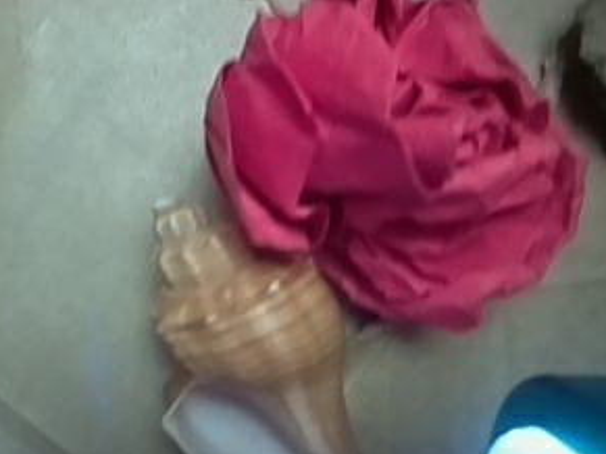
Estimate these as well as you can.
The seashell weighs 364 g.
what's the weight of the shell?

364 g

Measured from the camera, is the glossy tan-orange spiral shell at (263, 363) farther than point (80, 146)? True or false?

false

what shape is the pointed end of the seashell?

It's a stepped, knobbly spiral that tapers to a blunt tip.

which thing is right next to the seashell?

A bunched-up pinkish-red cloth is right next to the shell.

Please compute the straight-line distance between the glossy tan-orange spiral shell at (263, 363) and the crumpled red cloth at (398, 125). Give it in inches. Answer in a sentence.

As the crow flies, the glossy tan-orange spiral shell at (263, 363) to the crumpled red cloth at (398, 125) is 1.6 inches.

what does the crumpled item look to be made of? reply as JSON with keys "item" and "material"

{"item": "crumpled pinkish-red item", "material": "fabric"}

